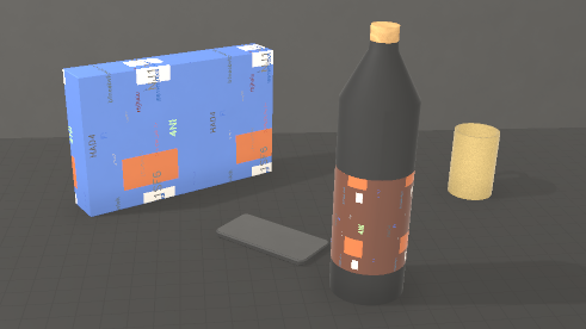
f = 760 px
How far would I have to move to get from the bottle at pixel (374, 173) to the mug at pixel (473, 161) in a straight line in centimeters? Digits only. 36
how far away is the phone at pixel (273, 239) from the camera in this shot
(Unit: centimeters) Digits only. 99
In this picture, how far from the camera is the bottle at pixel (374, 173) in centimeters? Digits only. 80
What is the distance between the camera and the box at pixel (168, 124) in centimeters? Digits only. 108
Is the point at (285, 123) nearer the camera than the mug at pixel (473, 161), or is it the reverse? mug at pixel (473, 161)
Give the depth of the point at (362, 272) relative to the camera. (Unit: centimeters) Digits only. 85
Give me the range from the camera to the point at (108, 205). (Unit: centimeters) Digits only. 106
